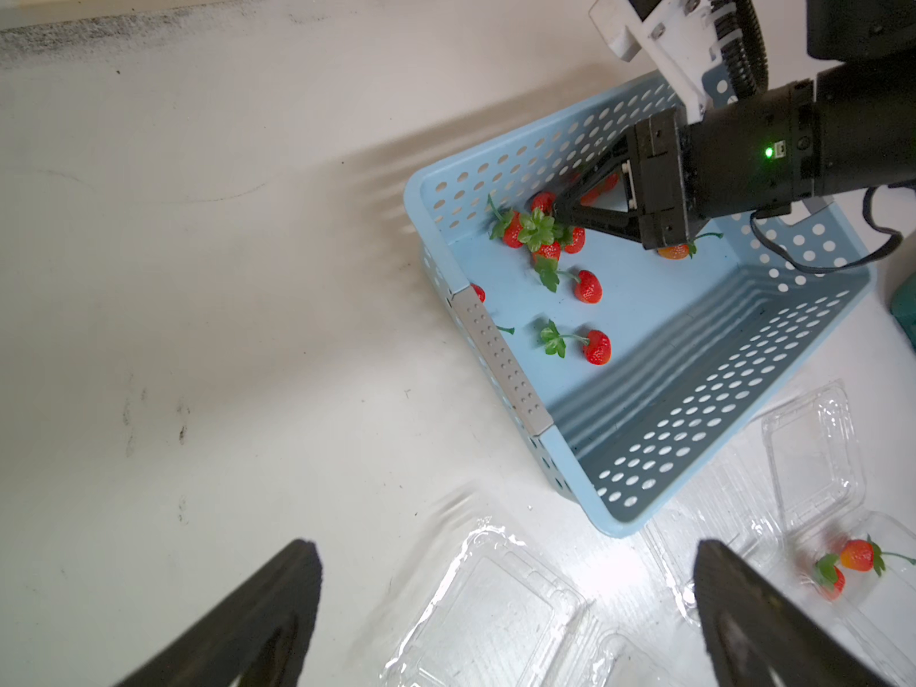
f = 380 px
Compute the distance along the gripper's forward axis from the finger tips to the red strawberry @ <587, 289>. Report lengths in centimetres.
22.1
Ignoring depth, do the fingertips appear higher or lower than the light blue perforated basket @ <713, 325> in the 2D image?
lower
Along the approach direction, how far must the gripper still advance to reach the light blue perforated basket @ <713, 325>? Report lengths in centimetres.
24.5
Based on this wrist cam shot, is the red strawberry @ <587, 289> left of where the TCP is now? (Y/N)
N
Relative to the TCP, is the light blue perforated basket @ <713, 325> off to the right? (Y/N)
Y
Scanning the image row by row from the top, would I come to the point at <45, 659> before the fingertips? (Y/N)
N
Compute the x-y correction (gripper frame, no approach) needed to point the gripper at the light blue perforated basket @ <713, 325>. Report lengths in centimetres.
18.1 to the right; 5.3 down
